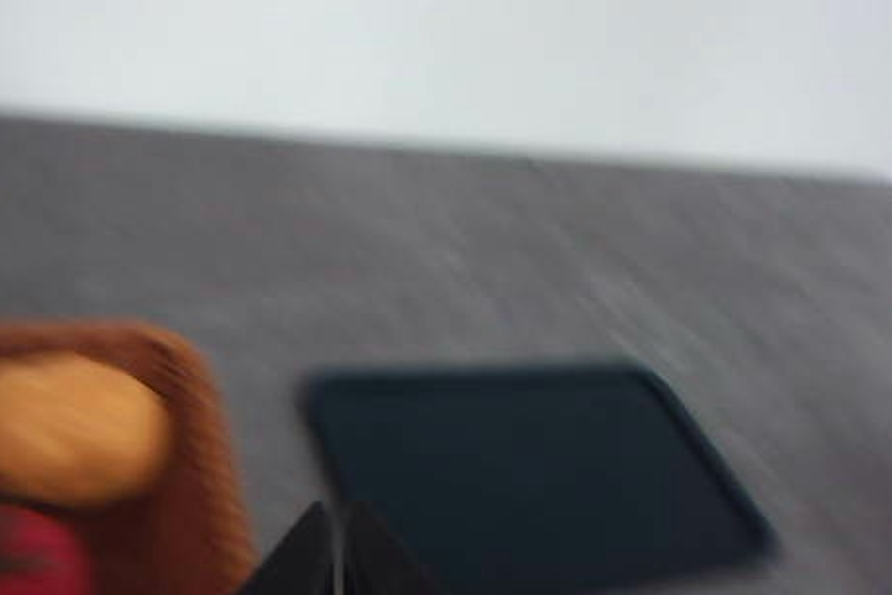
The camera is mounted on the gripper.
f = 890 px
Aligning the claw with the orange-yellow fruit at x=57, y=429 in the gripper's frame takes 4.7 in left and 4.1 in down.
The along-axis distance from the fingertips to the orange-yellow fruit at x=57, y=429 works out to 8.9 in.
